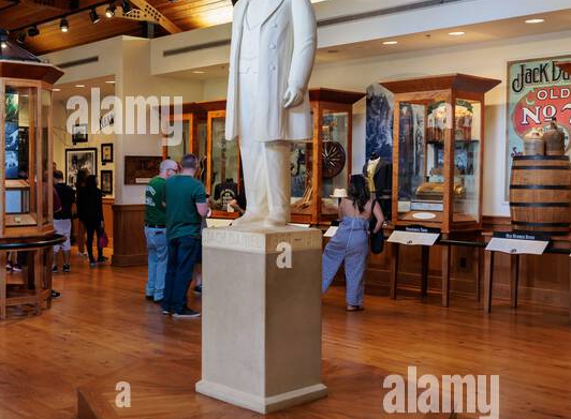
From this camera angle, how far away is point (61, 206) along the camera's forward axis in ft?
34.5

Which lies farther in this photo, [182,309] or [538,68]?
[538,68]

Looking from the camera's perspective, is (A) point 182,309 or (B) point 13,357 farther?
(A) point 182,309

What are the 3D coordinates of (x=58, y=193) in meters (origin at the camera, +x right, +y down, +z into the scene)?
(-3.28, -0.22, 10.37)

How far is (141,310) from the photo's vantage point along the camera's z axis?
7737 millimetres

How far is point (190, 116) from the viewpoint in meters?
12.0

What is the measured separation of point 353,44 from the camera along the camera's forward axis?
9.44m

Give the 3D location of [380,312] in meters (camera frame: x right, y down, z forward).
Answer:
(0.92, 1.05, 8.19)

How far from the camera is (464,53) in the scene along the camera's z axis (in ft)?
31.8

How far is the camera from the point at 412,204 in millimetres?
9534

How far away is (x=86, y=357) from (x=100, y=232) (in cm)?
565

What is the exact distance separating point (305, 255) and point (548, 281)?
5.64 m

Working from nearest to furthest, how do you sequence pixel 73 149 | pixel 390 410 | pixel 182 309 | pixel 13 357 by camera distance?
pixel 390 410 < pixel 13 357 < pixel 182 309 < pixel 73 149

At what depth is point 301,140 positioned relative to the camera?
4228 mm

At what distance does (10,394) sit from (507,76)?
23.0 ft

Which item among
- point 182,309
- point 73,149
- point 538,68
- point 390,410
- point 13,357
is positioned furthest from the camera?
point 73,149

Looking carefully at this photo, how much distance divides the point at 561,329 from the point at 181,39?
6750mm

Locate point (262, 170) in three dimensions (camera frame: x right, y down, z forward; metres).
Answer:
(-0.15, -0.22, 4.21)

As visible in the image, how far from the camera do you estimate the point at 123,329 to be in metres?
6.77

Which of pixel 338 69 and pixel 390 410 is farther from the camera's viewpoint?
pixel 338 69

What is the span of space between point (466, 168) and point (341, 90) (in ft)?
6.56

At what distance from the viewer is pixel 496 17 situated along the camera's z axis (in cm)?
819

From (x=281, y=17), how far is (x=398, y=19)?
502 centimetres
